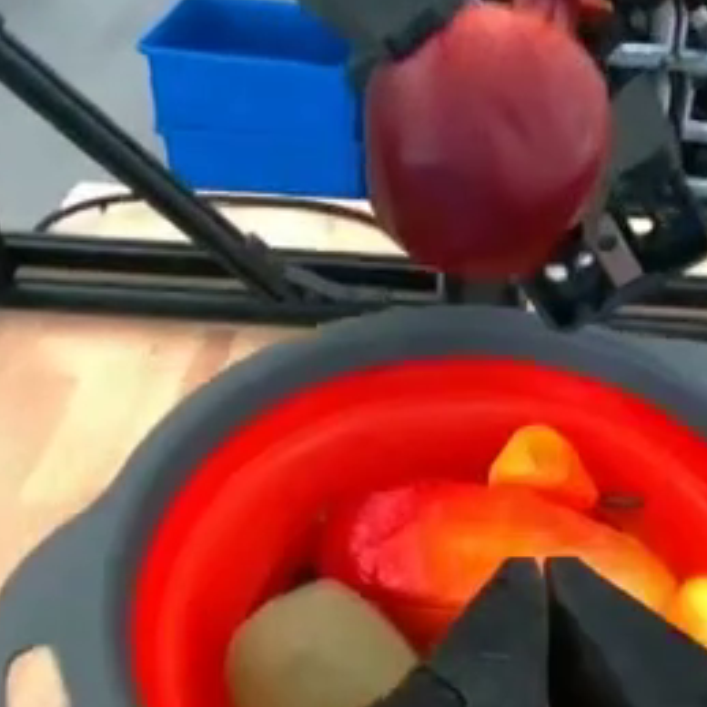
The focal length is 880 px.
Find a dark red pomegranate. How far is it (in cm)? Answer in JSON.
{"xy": [489, 99], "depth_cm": 14.9}
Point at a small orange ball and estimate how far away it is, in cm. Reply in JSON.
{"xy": [530, 459], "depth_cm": 28.5}
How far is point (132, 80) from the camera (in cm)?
272.9
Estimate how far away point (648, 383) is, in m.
0.286
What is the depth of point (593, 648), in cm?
7.9
